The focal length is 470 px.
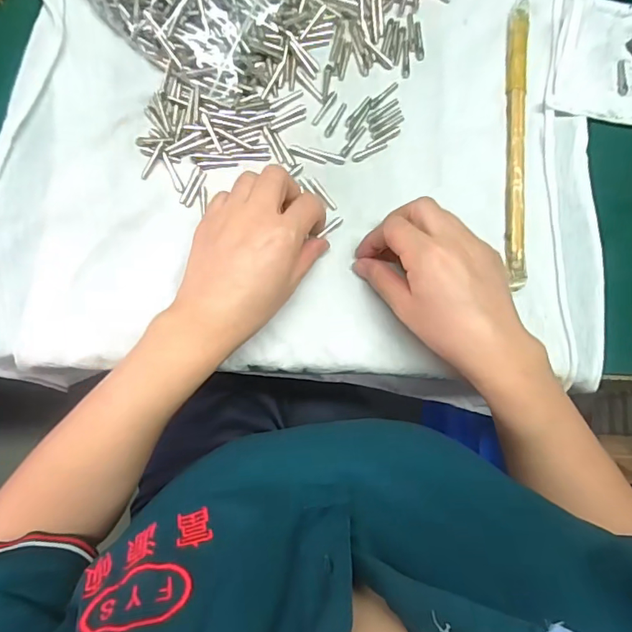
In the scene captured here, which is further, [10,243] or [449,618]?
[10,243]

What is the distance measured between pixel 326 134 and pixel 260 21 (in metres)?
0.09

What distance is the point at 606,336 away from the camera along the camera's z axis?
1.259 ft

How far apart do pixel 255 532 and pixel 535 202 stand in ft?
1.08

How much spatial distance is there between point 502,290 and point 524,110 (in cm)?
17.6

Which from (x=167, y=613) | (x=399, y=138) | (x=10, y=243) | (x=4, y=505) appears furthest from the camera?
(x=399, y=138)

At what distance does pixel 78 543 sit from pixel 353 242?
0.909 ft

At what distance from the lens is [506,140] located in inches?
15.54

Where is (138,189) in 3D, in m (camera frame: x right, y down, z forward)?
(-0.132, -0.091, 0.358)

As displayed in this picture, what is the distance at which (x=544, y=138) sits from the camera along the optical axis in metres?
0.40

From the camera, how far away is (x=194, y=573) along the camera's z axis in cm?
20.2

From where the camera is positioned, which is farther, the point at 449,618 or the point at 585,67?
the point at 585,67

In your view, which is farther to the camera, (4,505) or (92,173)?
(92,173)

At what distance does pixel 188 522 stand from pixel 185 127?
0.924ft

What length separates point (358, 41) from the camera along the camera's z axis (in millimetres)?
391

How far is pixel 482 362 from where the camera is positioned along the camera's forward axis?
11.90 inches

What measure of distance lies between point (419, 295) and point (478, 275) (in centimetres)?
3.8

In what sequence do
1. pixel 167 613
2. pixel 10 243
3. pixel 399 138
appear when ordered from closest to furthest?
pixel 167 613 < pixel 10 243 < pixel 399 138

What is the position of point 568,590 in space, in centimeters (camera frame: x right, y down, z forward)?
(11.0, 12.1, 19.9)

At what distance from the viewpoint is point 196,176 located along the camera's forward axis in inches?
14.34

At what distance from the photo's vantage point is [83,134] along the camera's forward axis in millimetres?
355

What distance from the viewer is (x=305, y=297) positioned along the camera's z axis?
362 mm

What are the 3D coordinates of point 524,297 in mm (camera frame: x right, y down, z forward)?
(164, -12, 381)
